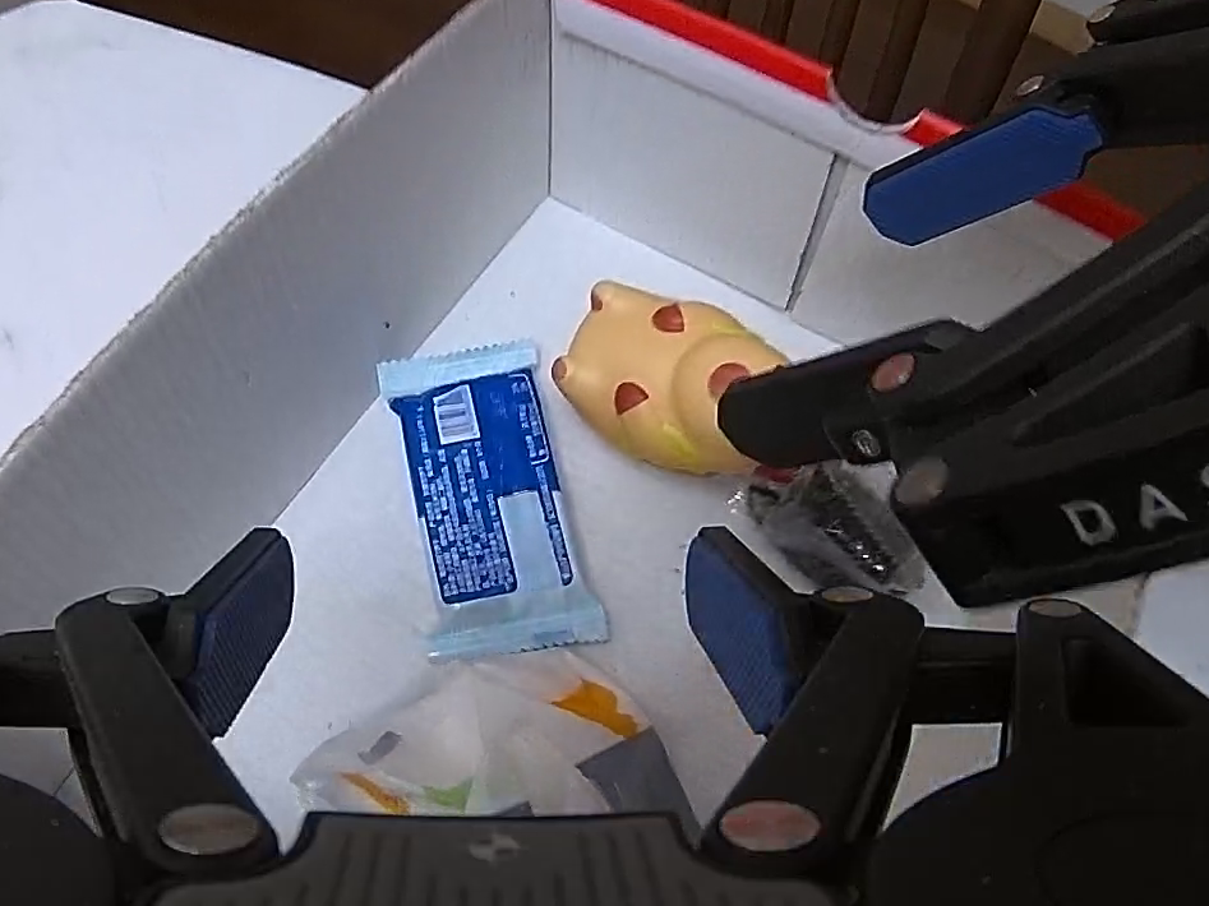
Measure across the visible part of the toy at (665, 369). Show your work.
Physical span ≈ 4.7 cm
Endpoints: (638, 458), (687, 301)
Apparent span = √((687 - 638)² + (458 - 301)²) = 164 px
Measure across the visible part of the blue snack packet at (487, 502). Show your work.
Physical span ≈ 4.3 cm
Endpoints: (418, 516), (561, 489)
Apparent span = √((561 - 418)² + (516 - 489)²) = 146 px
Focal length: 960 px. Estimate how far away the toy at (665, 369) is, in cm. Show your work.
Depth = focal length × physical span / apparent span = 960 × 4.7 / 164 = 27.5 cm
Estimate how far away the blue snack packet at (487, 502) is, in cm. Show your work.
Depth = focal length × physical span / apparent span = 960 × 4.3 / 146 = 28.3 cm
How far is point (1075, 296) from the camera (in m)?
0.098
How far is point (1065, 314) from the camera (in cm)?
9.8
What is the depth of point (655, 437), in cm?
26.6
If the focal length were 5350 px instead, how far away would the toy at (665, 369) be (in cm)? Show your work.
Depth = focal length × physical span / apparent span = 5350 × 4.7 / 164 = 153.3 cm
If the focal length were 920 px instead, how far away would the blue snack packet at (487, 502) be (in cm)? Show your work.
Depth = focal length × physical span / apparent span = 920 × 4.3 / 146 = 27.1 cm
